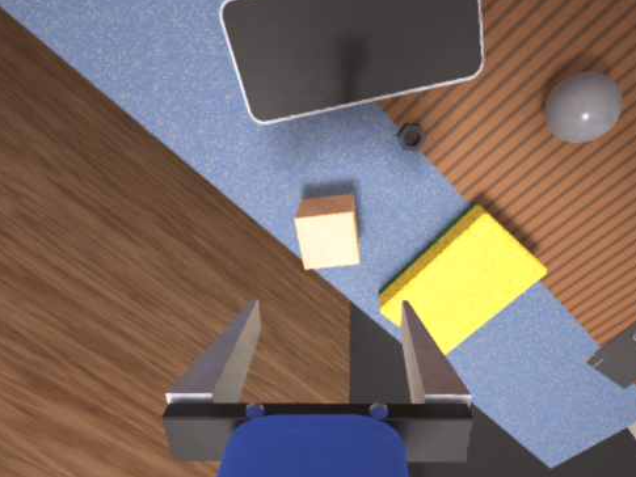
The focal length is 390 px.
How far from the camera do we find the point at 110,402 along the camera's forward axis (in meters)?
0.451

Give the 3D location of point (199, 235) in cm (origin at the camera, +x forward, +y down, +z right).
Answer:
(78.4, -0.6, -22.7)

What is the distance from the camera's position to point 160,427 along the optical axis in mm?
469

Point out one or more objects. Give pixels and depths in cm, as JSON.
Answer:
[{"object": "ball", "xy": [582, 106], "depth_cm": 20.1}, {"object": "nut", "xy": [417, 142], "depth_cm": 24.8}, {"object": "block", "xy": [328, 231], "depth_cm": 24.6}, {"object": "sponge", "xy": [462, 277], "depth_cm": 26.2}, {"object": "phone", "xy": [358, 33], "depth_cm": 22.3}]

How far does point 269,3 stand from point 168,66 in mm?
75

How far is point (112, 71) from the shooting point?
0.830 ft

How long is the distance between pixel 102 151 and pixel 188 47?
59.9 cm

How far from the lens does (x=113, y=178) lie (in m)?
0.718

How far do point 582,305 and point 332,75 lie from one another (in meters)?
0.262

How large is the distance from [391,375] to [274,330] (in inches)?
25.19

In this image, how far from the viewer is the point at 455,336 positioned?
0.283 metres

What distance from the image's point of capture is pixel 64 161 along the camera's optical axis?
2.175ft

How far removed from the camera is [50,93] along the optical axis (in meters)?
0.760

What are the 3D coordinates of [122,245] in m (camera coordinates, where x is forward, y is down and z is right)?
(0.624, 0.012, -0.296)

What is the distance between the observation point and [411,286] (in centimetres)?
26.9
